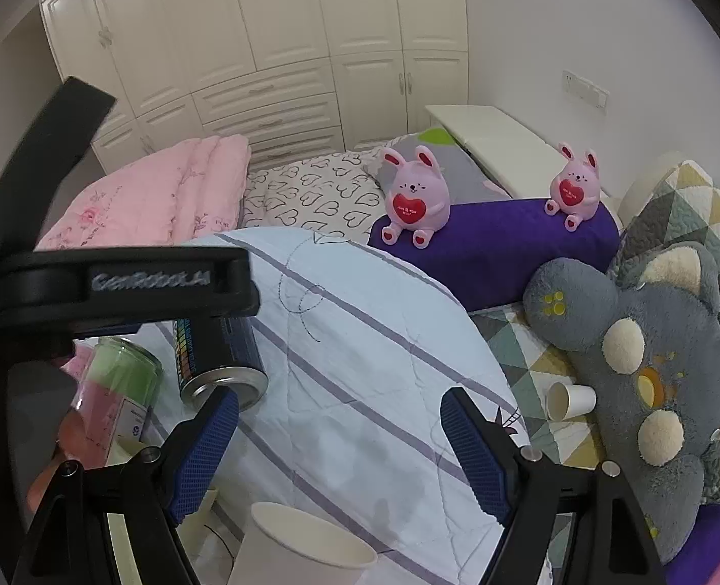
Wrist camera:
Q1. Which is further off, the round striped table near (369, 348) or the small paper cup near (570, 401)?
A1. the small paper cup

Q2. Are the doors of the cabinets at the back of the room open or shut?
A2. The cabinet doors are shut.

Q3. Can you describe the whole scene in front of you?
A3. Your gripper is over a round surface covered with a pale striped cloth, with cans and a paper cup close by. Behind it are pink bedding, a heart-patterned sheet, and two pink rabbit figures by a purple bolster-like object. A large grey plush toy lies on the right, and white cabinets line the back of the room.

Q4. I'd like the distance from the camera to the white paper cup near (293, 561). Answer in centimetres.
A4. 9.5 centimetres

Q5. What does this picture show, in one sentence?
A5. It shows a view past your black gripper of a striped cloth-covered surface with cans and a paper cup, in a room with bedding, plush toys and white cabinets.

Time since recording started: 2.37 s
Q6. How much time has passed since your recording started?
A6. 2.37 s

